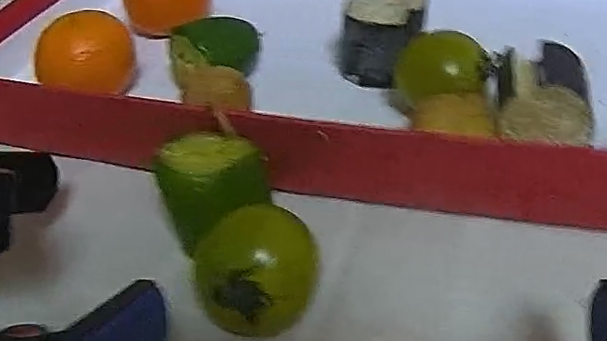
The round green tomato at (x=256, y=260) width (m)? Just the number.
0.032
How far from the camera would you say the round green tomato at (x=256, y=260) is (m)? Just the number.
0.170
